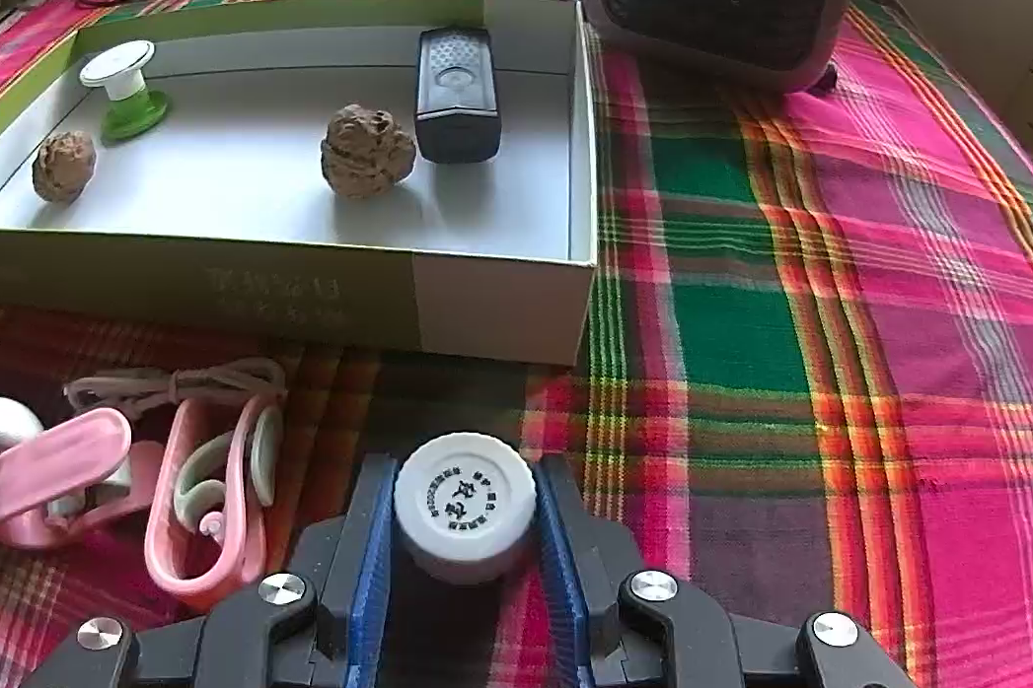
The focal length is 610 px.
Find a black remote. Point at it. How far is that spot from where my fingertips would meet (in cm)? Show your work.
Where the fingertips would meet: pixel (463, 487), depth ≈ 12.9 cm
Black remote: pixel (456, 94), depth ≈ 18.5 cm
Forward = object depth − fingertip depth = 18.5 − 12.9 = 5.6 cm
Right of the fingertips ≈ -0.2 cm
Down from the fingertips ≈ -10.9 cm
Straight-line distance = √(forward² + right² + down²) = √(5.6² + (-0.2)² + (-10.9)²) = 12.3 cm
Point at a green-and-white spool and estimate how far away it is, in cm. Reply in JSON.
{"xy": [123, 84], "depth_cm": 20.5}
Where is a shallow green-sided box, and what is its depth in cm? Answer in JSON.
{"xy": [266, 291], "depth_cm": 13.8}
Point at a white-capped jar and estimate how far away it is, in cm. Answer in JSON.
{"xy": [464, 508], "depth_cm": 10.9}
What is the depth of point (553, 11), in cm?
21.1
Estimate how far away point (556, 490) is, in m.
0.106
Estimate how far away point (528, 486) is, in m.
0.110
